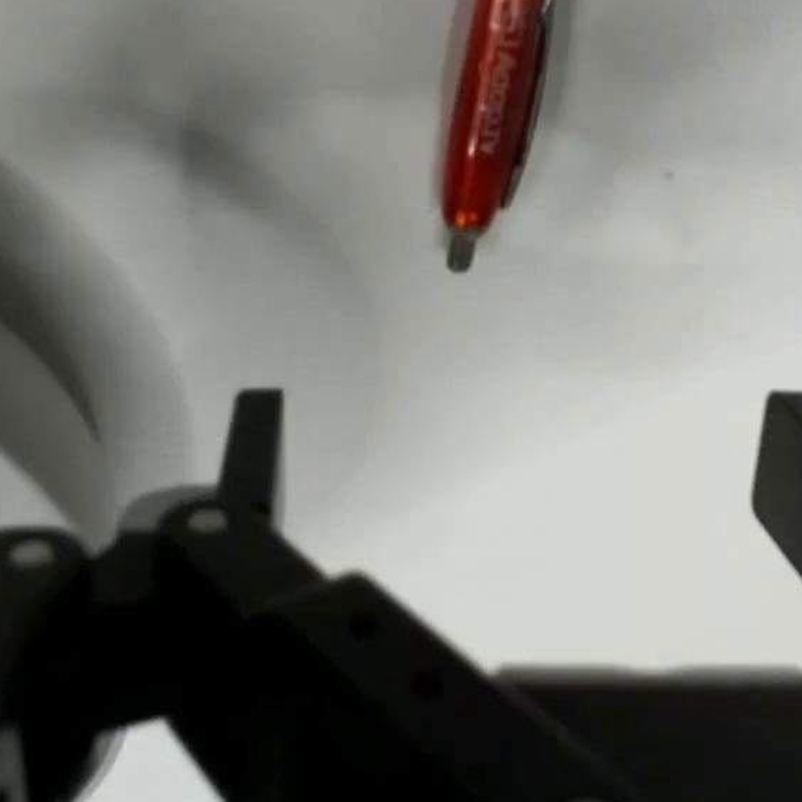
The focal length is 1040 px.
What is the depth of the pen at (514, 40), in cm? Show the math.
Physical size ~ 1.5 cm
Endpoints: (469, 32), (547, 46)
Apparent size = sqrt((547 - 469)**2 + (46 - 32)**2) = 79 px
Distance from the camera = focal length * physical size / apparent size = 1040 * 1.5 / 79 = 19.7 cm
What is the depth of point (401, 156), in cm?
21.6
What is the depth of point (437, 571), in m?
0.286
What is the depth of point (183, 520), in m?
0.118
